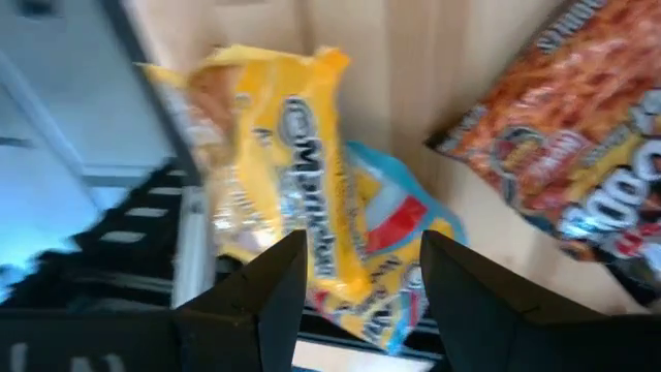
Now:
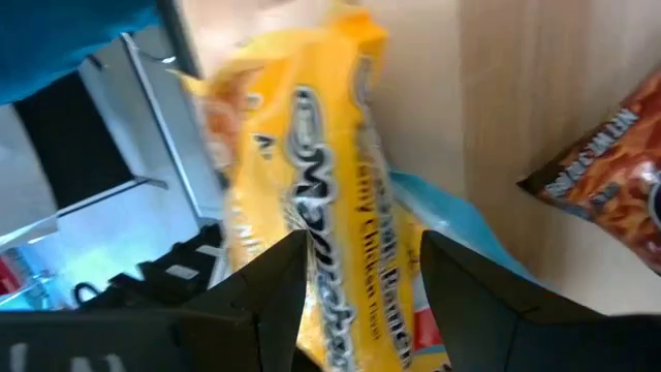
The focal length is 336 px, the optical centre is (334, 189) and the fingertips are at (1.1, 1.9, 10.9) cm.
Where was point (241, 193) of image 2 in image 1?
[238, 169]
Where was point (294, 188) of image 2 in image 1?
[292, 166]
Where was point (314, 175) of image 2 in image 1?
[308, 157]
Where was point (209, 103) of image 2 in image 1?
[186, 94]
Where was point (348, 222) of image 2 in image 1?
[331, 184]
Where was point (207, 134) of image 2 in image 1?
[185, 119]
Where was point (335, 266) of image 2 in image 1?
[323, 212]
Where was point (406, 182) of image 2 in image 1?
[354, 147]
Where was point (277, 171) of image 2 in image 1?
[275, 154]
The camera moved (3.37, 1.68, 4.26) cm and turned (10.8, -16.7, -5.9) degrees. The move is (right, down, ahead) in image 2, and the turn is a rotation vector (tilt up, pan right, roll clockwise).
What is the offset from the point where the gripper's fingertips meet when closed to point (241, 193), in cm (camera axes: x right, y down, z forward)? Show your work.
Match in image 1: (238, 169)
Lens distortion: small
Corrected for the turn = (238, 169) rotated by (-10.8, 16.7, 5.9) degrees = (338, 228)
Shift in x = 338 - 241 = 97 px
Pixels from centre = 338 - 334 = 4 px
Depth = (focal length * move right - pixels from centre * move ahead) / shift = (336 * 3.37 - 4 * 4.26) / 97 = (1132.32 - 17.04) / 97 = 1115.28 / 97 = 11.5 cm
Right of the camera = (x - centre x) * depth / focal length = (241 - 334) * 11.5 / 336 = -3.2 cm
Down from the camera = (y - centre y) * depth / focal length = (193 - 189) * 11.5 / 336 = 0.1 cm
From the fingertips = (right, down, depth) - fingertips = (-3.2, 0.1, 11.5) - (1.1, 1.9, 10.9) = (-4.3, -1.8, 0.6) cm
Would the fingertips close on that exact spot? maybe
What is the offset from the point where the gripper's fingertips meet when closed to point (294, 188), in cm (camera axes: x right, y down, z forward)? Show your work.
Match in image 1: (292, 166)
Lens distortion: small
Corrected for the turn = (292, 166) rotated by (-10.8, 16.7, 5.9) degrees = (390, 231)
Shift in x = 390 - 294 = 96 px
Pixels from centre = 390 - 334 = 56 px
Depth = (focal length * move right - pixels from centre * move ahead) / shift = (336 * 3.37 - 56 * 4.26) / 96 = (1132.32 - 238.56) / 96 = 893.76 / 96 = 9.3 cm
Right of the camera = (x - centre x) * depth / focal length = (294 - 334) * 9.3 / 336 = -1.1 cm
Down from the camera = (y - centre y) * depth / focal length = (188 - 189) * 9.3 / 336 = 0.0 cm
From the fingertips = (right, down, depth) - fingertips = (-1.1, 0.0, 9.3) - (1.1, 1.9, 10.9) = (-2.2, -1.9, -1.6) cm
Would the fingertips close on that exact spot? no
